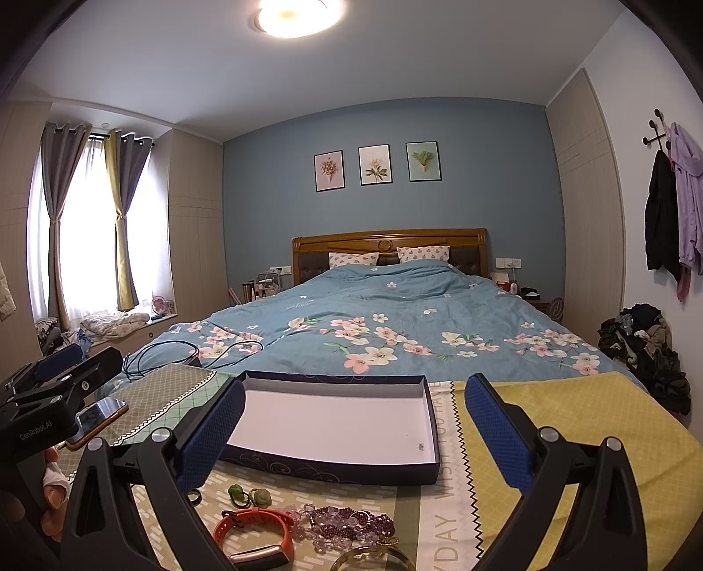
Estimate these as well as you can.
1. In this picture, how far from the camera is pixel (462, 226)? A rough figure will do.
The z-distance from the camera to pixel (462, 226) is 7 feet.
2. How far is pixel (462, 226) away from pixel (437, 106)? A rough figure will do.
The estimated distance from pixel (437, 106) to pixel (462, 226) is 4 feet.
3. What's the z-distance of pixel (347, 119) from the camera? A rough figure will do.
The camera is separated from pixel (347, 119) by 7 feet.
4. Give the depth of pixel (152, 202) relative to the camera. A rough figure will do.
The picture puts pixel (152, 202) at a depth of 7 feet.
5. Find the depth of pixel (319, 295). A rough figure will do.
As far as I can tell, pixel (319, 295) is 6 feet from the camera.
